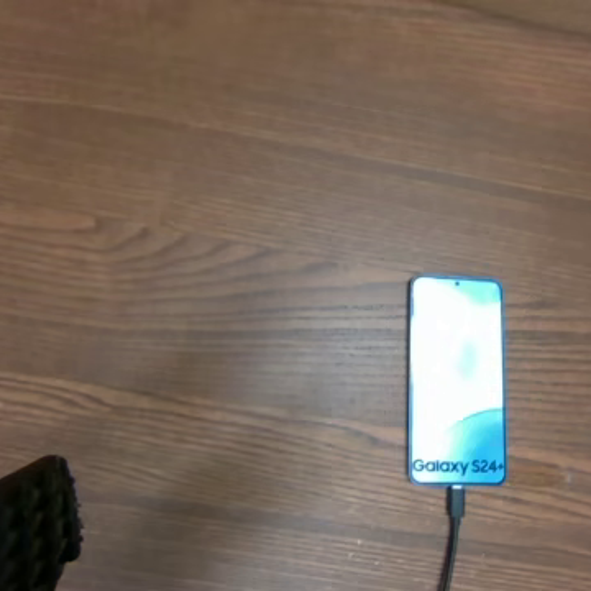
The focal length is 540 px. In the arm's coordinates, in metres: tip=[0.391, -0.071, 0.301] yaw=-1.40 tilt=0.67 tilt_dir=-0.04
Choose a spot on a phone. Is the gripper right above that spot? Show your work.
Phone: pixel (457, 325)
Spot straight below the gripper: (264, 422)
Offset right in the picture ≈ 0.145 m
Offset up in the picture ≈ 0.073 m
Picture right, in the arm's axes = (cos(yaw), sin(yaw)) = (cos(-1.40), sin(-1.40)) = (0.170, -0.985)
Picture up, in the arm's axes = (-sin(yaw), cos(yaw)) = (0.985, 0.170)
Move = offset right · picture right + offset up · picture up = 0.145 · (0.170, -0.985) + 0.073 · (0.985, 0.170) = (0.097, -0.130) m
Goal = tip + move = (0.391, -0.071) + (0.097, -0.130) = (0.488, -0.201) m
Distance to move = √(0.097² + (-0.130)²) = 0.162 m
Lined up (within 0.02 m)? 0.162 ≥ 0.02, so no
